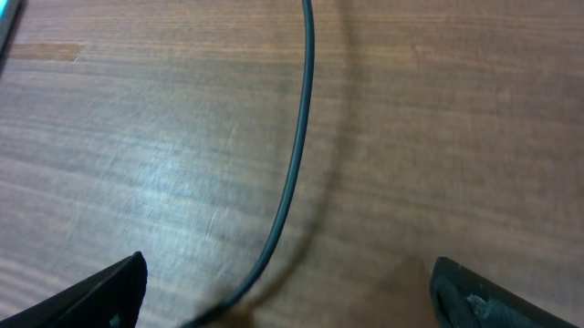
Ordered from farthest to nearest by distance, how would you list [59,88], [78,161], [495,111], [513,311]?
[59,88]
[78,161]
[495,111]
[513,311]

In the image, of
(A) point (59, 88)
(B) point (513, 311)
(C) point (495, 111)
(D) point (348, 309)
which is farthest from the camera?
(A) point (59, 88)

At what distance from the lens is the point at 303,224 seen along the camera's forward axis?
0.119 meters

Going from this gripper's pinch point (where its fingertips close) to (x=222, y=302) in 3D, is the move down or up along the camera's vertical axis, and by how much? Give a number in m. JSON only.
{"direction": "down", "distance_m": 0.018}

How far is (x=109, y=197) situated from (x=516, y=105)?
0.619ft

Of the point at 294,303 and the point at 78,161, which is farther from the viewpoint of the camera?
the point at 78,161

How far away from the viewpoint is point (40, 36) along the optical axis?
8.63 inches

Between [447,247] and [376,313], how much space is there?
0.115 ft

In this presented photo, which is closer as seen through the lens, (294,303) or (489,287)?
(489,287)

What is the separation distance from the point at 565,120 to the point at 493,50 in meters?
0.045

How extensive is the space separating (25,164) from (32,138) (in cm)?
1.8

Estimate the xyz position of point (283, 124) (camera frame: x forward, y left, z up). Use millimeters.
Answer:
(142, 3, 19)

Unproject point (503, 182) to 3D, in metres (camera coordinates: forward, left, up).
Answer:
(0.113, -0.082, -0.008)

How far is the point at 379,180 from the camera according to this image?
0.400ft

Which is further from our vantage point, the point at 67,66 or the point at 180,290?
the point at 67,66

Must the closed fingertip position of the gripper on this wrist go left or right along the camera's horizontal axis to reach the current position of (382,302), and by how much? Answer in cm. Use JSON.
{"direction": "right", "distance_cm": 3.3}

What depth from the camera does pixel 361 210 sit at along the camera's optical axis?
0.118 meters

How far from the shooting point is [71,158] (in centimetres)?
15.8

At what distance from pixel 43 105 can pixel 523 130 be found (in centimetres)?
25.8

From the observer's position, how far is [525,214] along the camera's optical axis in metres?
0.106

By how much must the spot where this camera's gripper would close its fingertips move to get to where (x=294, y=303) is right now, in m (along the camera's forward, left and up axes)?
(0.012, -0.002, -0.016)

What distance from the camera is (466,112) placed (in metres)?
0.128

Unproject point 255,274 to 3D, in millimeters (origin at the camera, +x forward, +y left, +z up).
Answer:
(113, 13, -43)

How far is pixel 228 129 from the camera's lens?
146 millimetres

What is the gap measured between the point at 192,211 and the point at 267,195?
0.112 feet

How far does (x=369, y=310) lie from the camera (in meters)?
0.102

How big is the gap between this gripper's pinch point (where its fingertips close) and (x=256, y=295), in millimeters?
25
